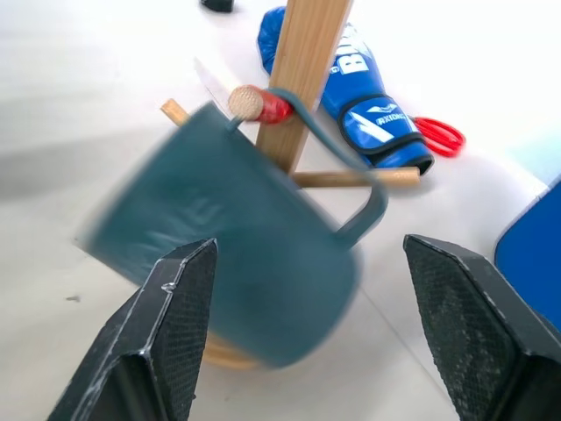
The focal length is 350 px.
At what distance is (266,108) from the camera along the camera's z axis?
5.81 inches

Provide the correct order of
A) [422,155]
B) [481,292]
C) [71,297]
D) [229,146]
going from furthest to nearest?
[422,155], [71,297], [229,146], [481,292]

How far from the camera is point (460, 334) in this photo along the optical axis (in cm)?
7.1

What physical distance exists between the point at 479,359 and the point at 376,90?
1.172 ft

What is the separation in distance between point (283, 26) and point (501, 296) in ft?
0.426

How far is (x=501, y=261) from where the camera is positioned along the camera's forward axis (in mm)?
289

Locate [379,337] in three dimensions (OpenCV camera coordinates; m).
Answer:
(0.067, 0.082, 0.222)

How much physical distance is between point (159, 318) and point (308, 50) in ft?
0.425

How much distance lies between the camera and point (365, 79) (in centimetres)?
37.9

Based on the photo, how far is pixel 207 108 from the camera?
0.150m

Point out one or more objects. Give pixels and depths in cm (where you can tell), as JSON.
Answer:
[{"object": "handle", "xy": [351, 154]}, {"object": "peg", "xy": [255, 103], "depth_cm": 14.4}]

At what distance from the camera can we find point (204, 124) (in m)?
0.145

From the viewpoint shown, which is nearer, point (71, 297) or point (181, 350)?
point (181, 350)

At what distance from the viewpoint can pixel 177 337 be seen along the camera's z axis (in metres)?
0.068

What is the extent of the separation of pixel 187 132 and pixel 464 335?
0.116 meters

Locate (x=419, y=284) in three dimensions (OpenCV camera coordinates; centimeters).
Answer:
(3.9, 2.0, 9.3)

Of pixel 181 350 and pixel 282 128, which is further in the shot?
pixel 282 128

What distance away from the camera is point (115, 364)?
0.056 meters
